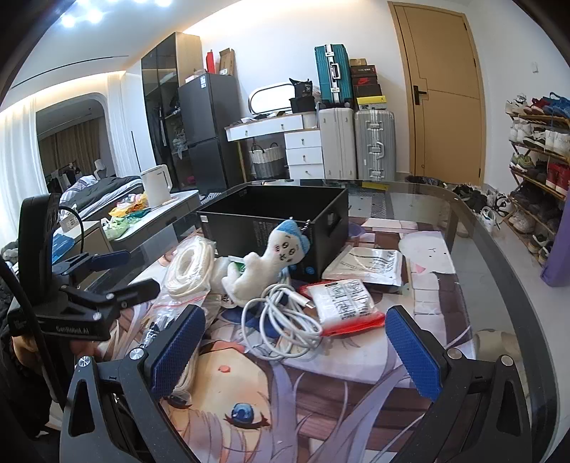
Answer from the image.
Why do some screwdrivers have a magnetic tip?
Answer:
The magnet holds steel screws on the tip so they don't fall off while you work.
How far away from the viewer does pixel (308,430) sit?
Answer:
It's about 10.6 cm away.
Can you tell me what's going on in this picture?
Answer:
Black gripper fingers reach toward a table with a patterned covering that holds packaged items, a speckled toy-like object and a black box, in a room with suitcases, a wooden door and shelves of shoes.
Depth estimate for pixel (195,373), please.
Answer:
Pixel (195,373) sits about 14.7 cm away.
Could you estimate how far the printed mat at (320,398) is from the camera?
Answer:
Around 12.6 cm.
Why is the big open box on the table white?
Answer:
It's actually black.
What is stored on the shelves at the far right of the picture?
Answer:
Shoes.
